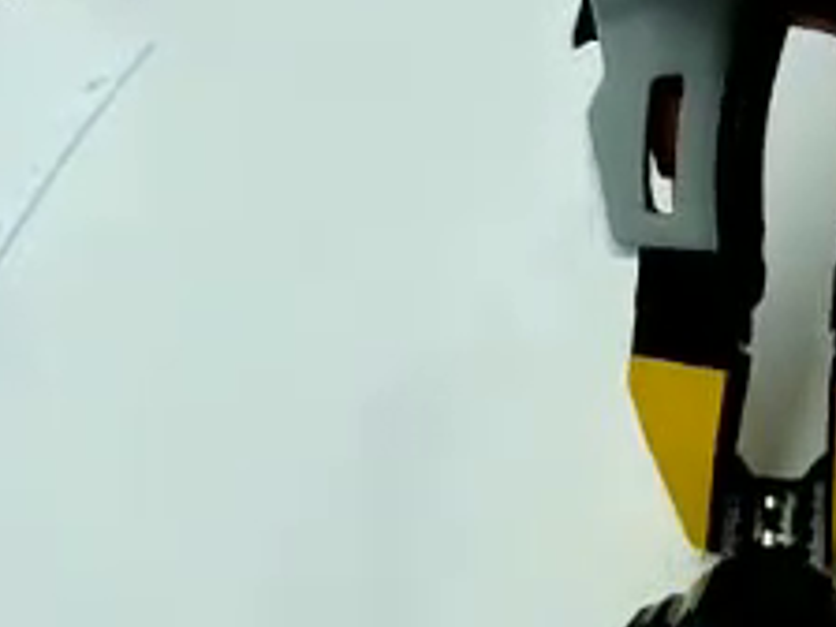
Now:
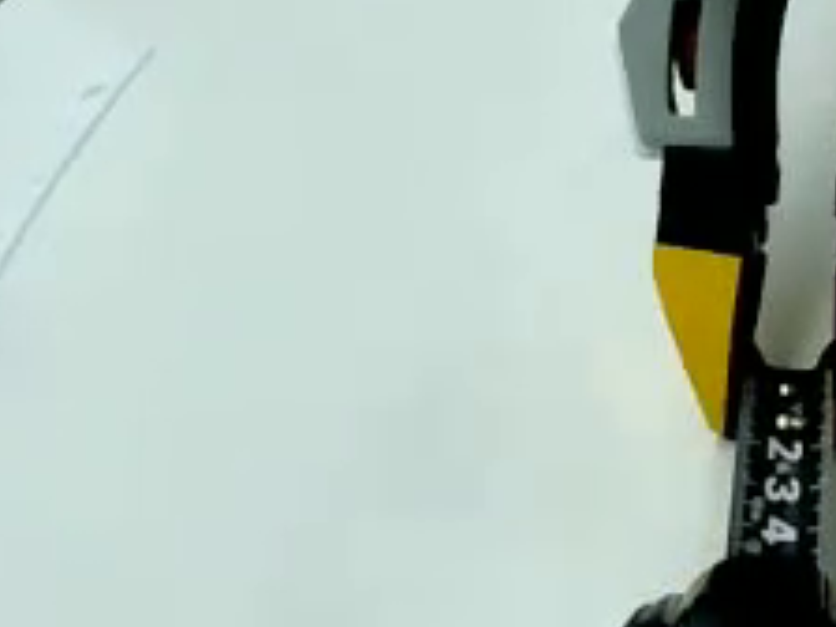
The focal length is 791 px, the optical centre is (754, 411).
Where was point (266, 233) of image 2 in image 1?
[265, 236]
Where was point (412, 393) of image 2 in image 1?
[412, 400]
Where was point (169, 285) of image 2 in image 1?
[167, 287]
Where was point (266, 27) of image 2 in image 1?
[266, 29]
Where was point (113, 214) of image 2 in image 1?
[110, 214]
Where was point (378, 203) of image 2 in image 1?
[378, 208]
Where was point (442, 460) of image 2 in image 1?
[442, 468]
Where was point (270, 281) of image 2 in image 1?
[269, 285]
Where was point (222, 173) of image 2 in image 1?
[220, 175]
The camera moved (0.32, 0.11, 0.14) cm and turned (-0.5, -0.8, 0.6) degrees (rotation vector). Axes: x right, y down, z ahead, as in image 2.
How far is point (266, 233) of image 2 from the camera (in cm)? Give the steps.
In image 1: (265, 236)
Lens distortion: too large to triangulate
Estimated depth ≈ 25.5 cm
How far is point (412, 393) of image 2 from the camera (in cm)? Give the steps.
In image 1: (412, 400)
Lens distortion: too large to triangulate
Estimated depth ≈ 21.4 cm
